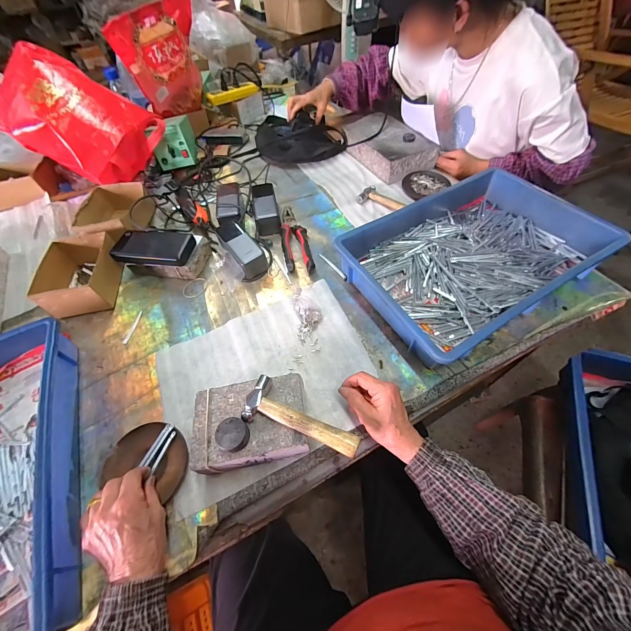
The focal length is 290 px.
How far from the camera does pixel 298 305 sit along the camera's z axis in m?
0.543

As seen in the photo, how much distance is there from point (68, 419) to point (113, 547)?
0.224m

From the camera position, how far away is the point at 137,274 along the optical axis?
619 mm

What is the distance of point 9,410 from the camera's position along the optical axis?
0.469 meters

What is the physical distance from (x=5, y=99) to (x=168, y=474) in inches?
35.81

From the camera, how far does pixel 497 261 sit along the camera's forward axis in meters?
0.559

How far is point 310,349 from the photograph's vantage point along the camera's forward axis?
505 millimetres

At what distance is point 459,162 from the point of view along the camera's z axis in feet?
2.511

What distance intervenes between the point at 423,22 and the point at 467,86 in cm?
19.8

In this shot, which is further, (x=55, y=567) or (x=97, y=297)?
(x=97, y=297)

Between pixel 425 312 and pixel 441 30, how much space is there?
0.547m

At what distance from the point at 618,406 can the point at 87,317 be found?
3.272 feet

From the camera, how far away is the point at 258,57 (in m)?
1.161

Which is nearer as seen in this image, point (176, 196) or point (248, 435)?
point (248, 435)

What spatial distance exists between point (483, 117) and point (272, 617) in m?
1.024

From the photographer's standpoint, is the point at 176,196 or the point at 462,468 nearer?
the point at 462,468

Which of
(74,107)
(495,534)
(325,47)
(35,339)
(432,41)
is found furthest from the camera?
(325,47)

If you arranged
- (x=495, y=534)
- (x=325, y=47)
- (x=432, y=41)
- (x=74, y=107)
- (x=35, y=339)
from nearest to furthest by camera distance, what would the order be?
(x=495, y=534)
(x=35, y=339)
(x=432, y=41)
(x=74, y=107)
(x=325, y=47)

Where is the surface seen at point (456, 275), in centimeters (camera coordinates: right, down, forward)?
(26.7, -7.6, 55.0)

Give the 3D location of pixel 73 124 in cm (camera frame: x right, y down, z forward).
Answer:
(-54.3, -42.9, 65.4)

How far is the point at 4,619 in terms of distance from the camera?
33.4cm

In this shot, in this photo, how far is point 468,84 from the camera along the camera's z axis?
2.239ft

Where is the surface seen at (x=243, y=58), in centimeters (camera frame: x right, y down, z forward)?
(-28.0, -99.6, 112.6)
